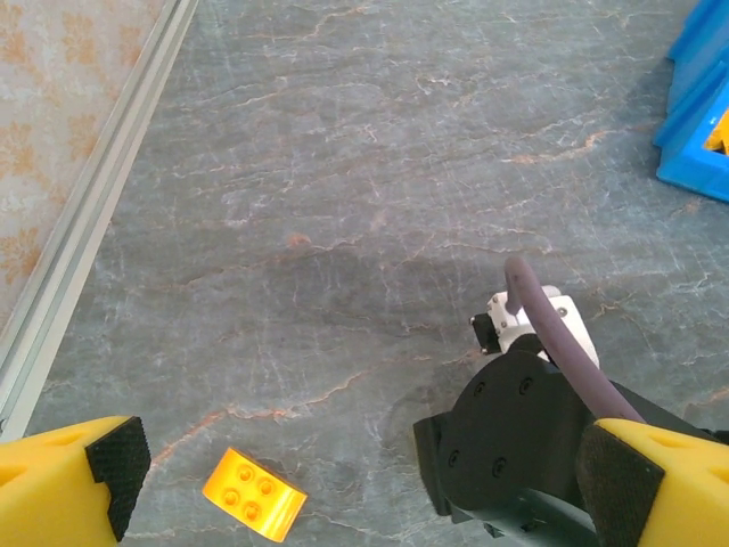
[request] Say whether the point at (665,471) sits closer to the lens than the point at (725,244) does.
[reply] yes
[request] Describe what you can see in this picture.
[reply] A yellow-orange toy brick lies on a grey marble-patterned surface between your yellow gripper fingers, with a black and white robotic device at the lower right, part of a blue bin at the upper right, and floral-patterned wallpaper at the upper left.
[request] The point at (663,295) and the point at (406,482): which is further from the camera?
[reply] the point at (663,295)
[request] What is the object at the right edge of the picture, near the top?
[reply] A blue plastic bin
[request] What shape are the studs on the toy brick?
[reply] The studs are round.
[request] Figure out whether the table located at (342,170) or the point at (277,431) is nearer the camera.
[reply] the point at (277,431)
